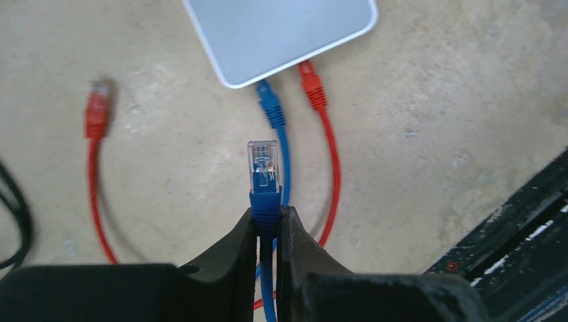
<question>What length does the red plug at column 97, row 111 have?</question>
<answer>The estimate for the length of the red plug at column 97, row 111 is 4.2 centimetres.</answer>
